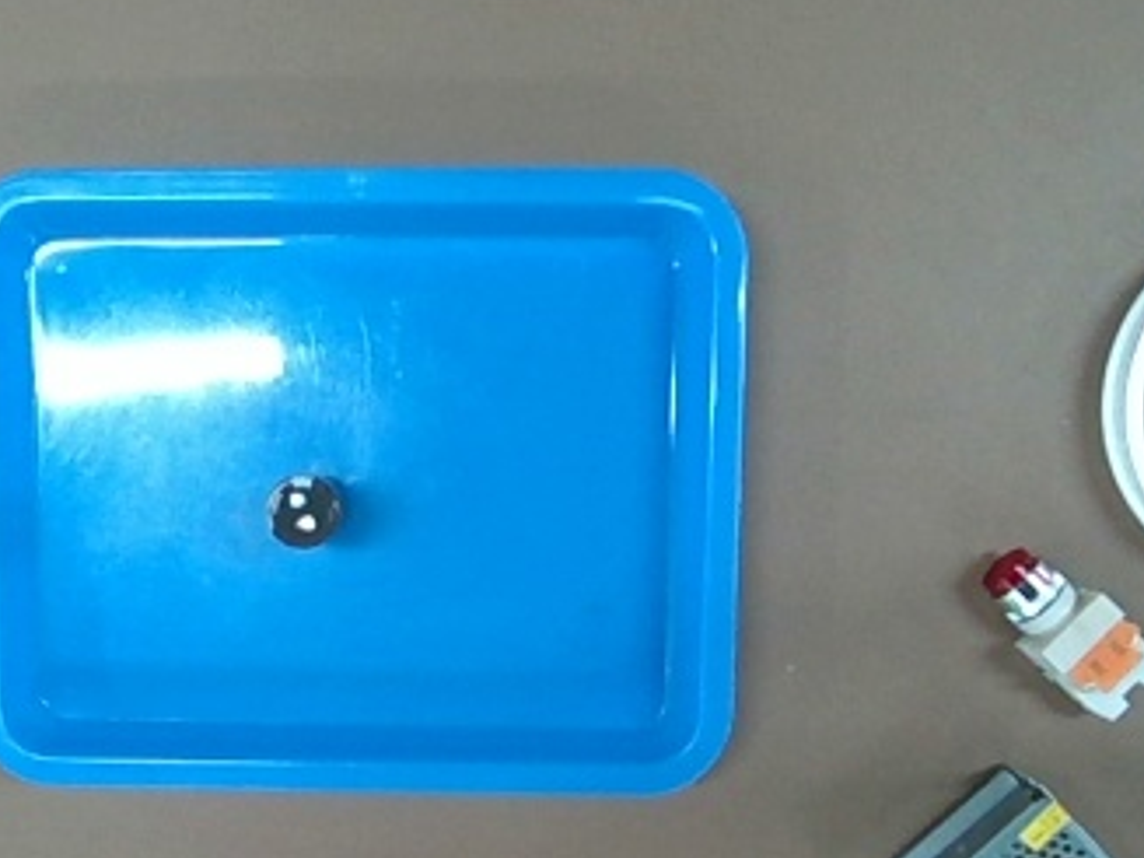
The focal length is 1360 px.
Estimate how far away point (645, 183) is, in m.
0.559
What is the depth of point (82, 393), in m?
0.603
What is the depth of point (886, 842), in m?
0.620
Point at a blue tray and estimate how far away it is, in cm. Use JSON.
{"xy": [495, 358], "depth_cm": 59.8}
